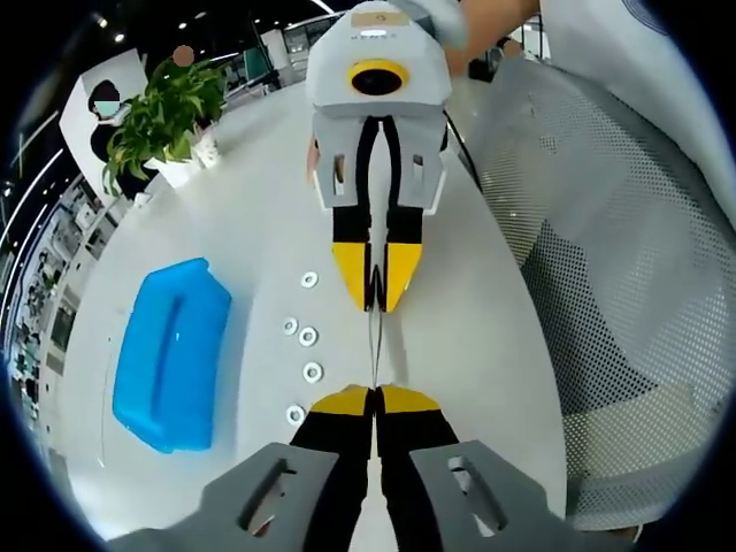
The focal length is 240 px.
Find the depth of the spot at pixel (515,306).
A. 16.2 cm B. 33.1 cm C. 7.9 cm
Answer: A. 16.2 cm
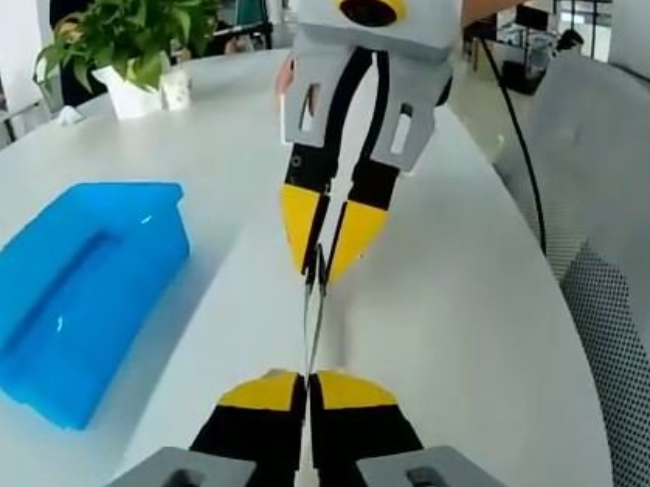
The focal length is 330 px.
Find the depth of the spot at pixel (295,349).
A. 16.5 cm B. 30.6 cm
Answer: A. 16.5 cm
